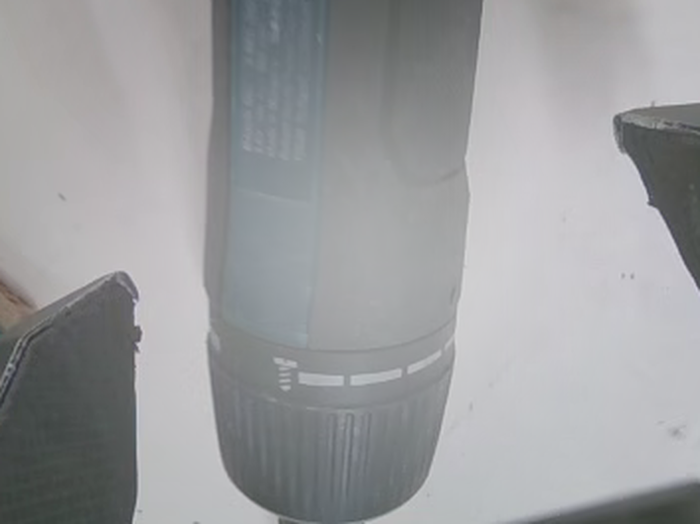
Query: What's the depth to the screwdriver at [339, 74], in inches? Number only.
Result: 3.7
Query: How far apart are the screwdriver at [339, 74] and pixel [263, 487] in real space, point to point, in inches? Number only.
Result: 2.5
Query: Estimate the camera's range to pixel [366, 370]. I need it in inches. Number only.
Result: 4.3
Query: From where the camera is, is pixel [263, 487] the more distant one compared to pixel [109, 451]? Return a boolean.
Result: true
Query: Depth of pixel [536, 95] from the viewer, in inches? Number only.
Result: 5.0
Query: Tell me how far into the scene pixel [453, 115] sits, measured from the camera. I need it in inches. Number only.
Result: 4.2
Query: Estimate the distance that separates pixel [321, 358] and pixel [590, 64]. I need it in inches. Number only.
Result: 2.6
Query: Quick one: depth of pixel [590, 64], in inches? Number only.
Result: 4.9
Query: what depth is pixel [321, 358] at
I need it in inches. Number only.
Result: 4.2
